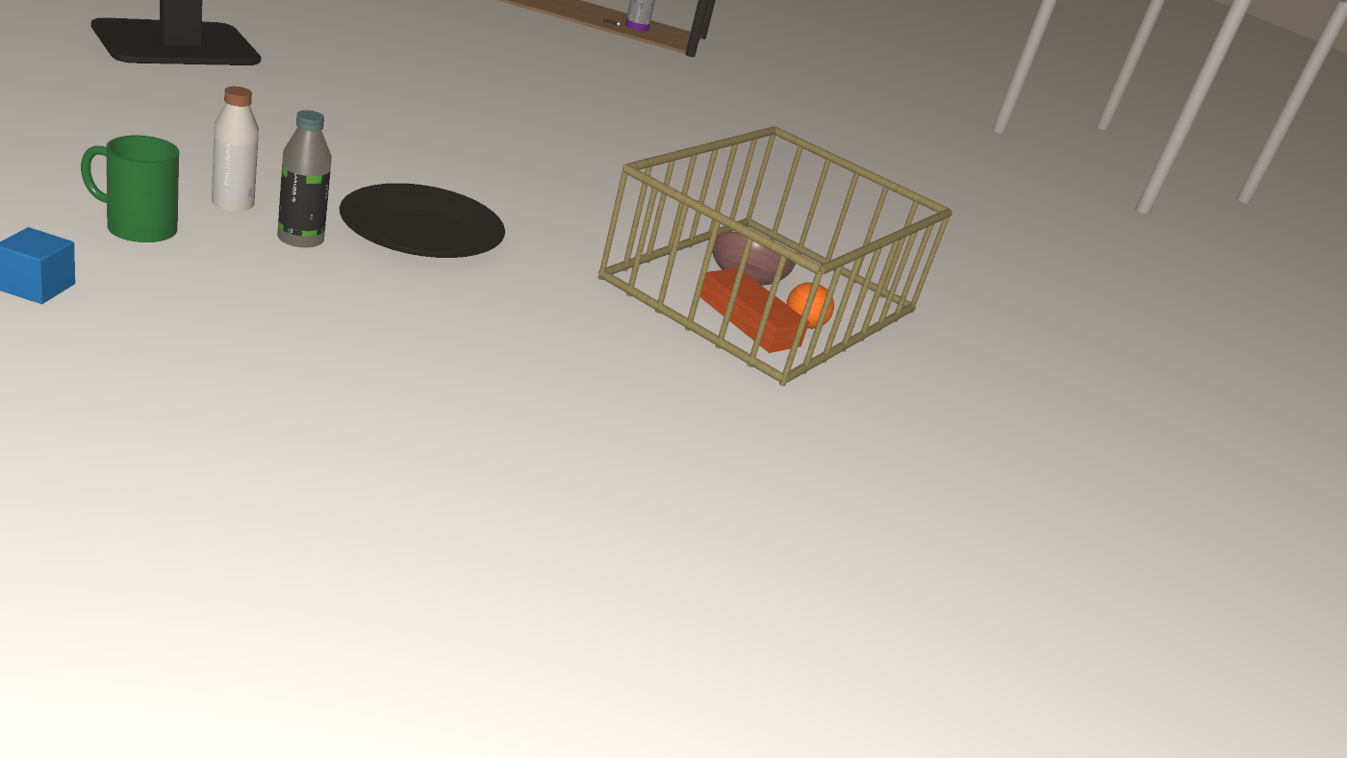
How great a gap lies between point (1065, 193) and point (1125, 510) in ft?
3.576

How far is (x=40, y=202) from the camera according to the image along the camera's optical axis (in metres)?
1.358

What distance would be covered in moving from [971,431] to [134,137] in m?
1.018

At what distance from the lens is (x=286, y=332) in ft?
4.103

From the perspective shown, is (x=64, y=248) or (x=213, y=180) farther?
(x=213, y=180)

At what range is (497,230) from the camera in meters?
1.533

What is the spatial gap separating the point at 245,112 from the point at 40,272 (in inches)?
13.05

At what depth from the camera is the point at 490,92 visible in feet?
6.589

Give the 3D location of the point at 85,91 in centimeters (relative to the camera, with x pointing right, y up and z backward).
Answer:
(-80.8, 39.5, -163.6)

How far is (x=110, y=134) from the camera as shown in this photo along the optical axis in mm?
1545

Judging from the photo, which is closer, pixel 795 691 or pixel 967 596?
pixel 795 691

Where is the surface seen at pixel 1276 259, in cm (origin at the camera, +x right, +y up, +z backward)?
(113.5, 22.6, -224.3)

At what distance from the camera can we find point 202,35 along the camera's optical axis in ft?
6.215

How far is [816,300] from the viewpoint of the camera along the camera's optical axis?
4.938 feet

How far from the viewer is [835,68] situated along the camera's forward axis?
2.660 m

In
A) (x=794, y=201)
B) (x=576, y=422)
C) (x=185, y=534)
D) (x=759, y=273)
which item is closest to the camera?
(x=185, y=534)

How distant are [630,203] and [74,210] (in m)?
0.737
